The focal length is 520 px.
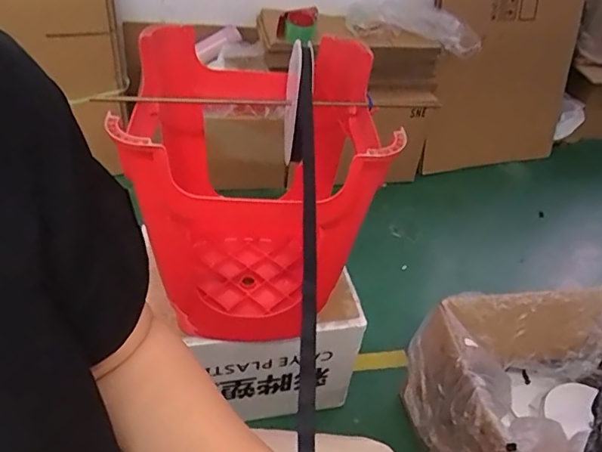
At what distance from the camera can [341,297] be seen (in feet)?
3.371

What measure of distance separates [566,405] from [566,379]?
5.7 cm

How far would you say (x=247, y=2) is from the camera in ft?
5.734

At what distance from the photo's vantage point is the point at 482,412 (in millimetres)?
866

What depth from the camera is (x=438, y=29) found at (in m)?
1.656

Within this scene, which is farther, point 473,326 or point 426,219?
point 426,219

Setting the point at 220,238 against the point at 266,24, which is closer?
the point at 220,238

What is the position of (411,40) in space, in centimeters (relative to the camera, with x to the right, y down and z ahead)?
(34.7, -58.3, 163.3)

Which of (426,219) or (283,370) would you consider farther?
(426,219)

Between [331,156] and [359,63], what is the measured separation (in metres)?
0.165

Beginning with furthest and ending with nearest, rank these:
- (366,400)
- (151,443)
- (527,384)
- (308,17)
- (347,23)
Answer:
1. (347,23)
2. (308,17)
3. (366,400)
4. (527,384)
5. (151,443)

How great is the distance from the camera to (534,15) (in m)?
1.700

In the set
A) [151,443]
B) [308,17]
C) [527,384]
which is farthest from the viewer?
[308,17]

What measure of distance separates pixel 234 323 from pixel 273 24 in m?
1.033

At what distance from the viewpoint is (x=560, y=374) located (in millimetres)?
1165

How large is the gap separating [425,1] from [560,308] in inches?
43.00

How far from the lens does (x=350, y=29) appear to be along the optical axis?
1.671 meters

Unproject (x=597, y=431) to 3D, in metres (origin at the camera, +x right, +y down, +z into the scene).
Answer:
(0.386, 0.268, 0.677)

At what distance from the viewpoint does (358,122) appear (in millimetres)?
889

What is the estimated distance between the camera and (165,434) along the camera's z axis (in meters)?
0.339

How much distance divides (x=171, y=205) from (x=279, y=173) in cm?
97.0

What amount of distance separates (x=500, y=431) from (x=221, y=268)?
583 mm

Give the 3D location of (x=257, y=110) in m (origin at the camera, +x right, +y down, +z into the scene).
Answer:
(-0.130, -0.347, 1.565)
